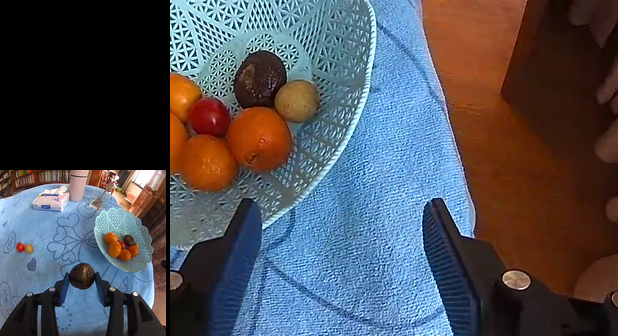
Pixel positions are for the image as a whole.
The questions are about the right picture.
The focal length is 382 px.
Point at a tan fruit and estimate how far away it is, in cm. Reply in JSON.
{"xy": [297, 101], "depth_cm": 21.6}
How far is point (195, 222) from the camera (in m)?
0.203
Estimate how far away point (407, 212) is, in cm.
18.4
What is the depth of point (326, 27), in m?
0.239
